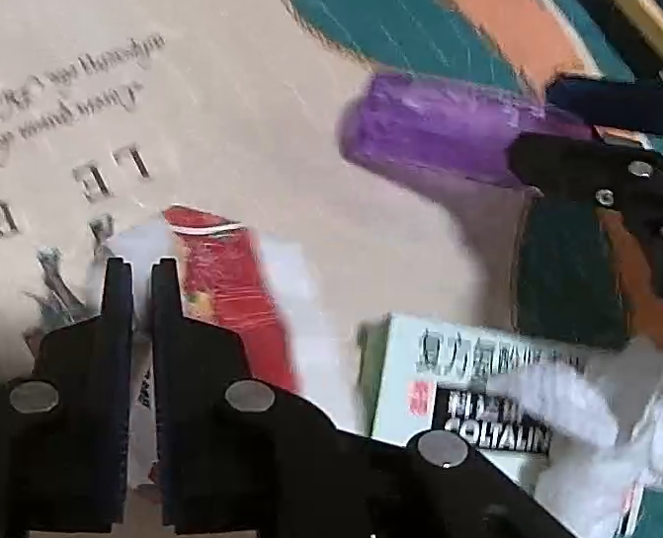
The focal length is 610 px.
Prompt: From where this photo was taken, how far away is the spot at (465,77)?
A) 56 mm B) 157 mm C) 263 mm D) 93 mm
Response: C

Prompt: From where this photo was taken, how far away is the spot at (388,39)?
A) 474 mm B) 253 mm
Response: B

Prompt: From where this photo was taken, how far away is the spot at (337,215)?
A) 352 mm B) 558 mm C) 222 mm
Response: C

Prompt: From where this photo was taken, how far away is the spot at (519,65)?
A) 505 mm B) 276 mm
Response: B

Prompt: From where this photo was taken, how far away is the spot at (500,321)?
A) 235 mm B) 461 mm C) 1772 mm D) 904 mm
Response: A

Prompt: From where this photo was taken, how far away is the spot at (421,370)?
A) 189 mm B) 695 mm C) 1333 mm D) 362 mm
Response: A

